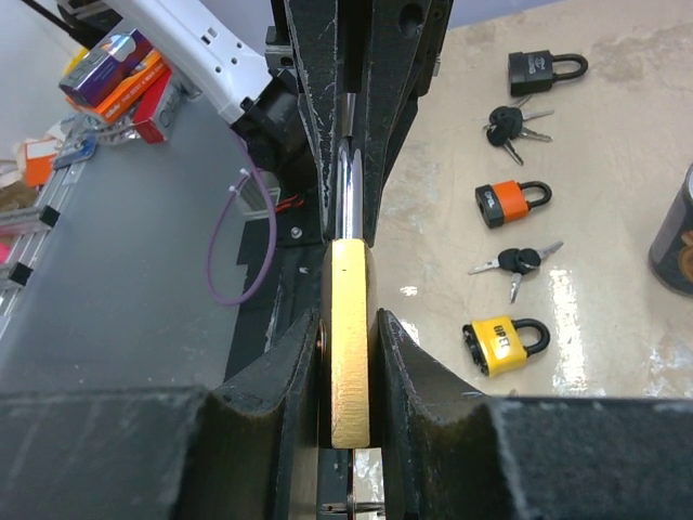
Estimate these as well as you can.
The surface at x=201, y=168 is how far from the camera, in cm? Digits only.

64.2

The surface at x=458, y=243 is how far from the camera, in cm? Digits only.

44.9

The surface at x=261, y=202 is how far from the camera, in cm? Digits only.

56.2

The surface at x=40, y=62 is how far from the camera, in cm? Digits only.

205.9

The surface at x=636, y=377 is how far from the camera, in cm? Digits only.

33.8

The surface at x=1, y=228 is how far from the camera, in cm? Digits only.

70.1

